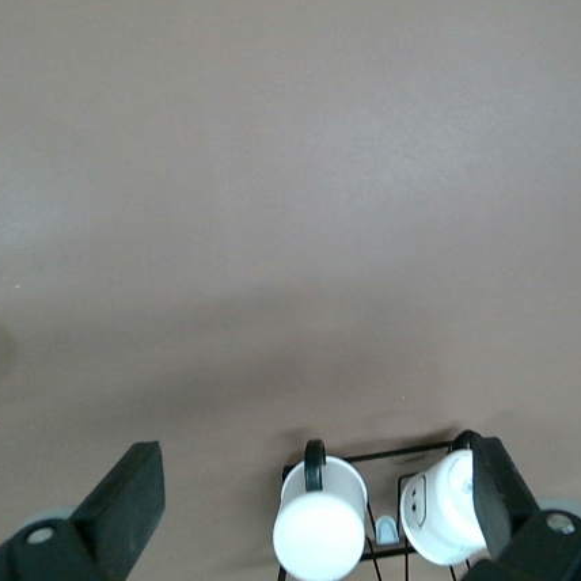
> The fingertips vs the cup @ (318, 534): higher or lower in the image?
Higher.
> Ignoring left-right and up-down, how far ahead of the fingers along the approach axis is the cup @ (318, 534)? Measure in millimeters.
312 millimeters.
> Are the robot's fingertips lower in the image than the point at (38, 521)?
No.
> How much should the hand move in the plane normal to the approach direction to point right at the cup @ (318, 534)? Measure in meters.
Left: 0.020 meters; down: 0.244 meters.
